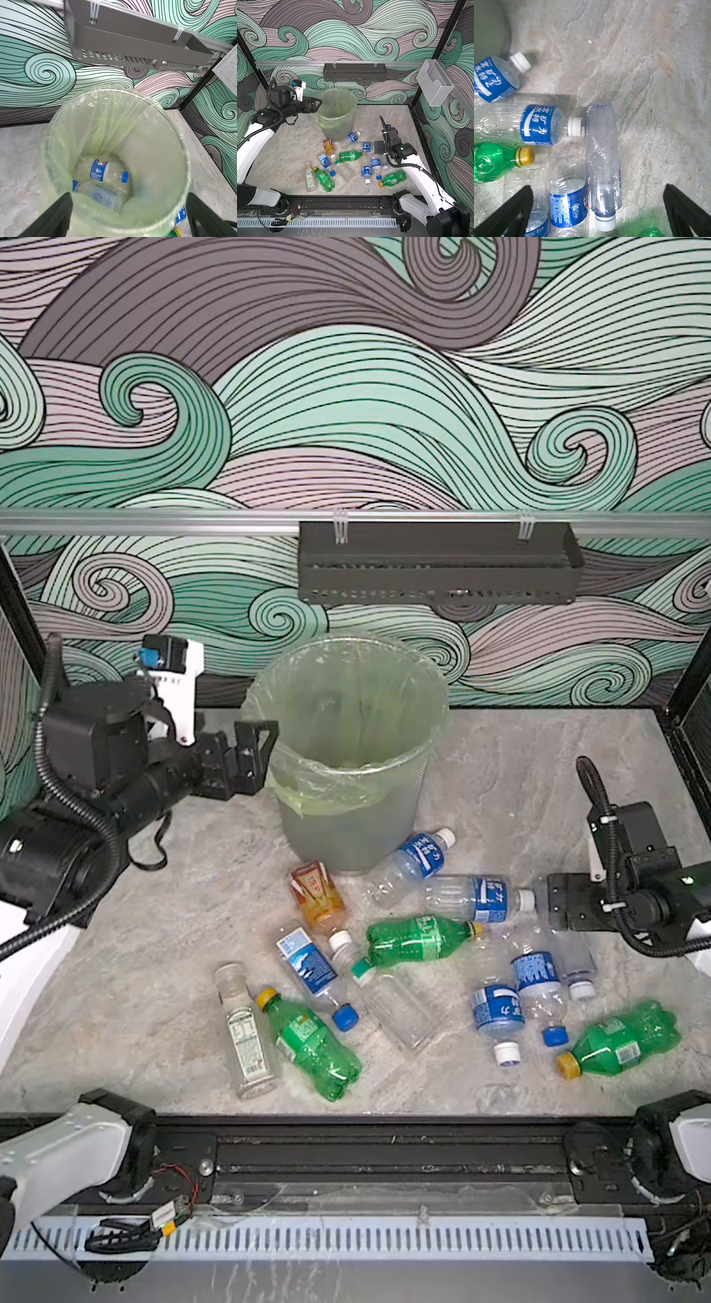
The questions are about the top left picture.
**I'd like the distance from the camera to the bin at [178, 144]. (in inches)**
Roughly 10.9 in.

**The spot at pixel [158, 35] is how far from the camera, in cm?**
Looks like 41.4 cm.

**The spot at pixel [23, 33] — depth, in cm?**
The depth is 34.4 cm.

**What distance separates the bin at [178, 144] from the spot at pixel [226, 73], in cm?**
That's roughly 51.4 cm.

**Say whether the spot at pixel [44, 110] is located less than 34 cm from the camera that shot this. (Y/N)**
N

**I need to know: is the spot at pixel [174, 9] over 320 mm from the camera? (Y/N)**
Y

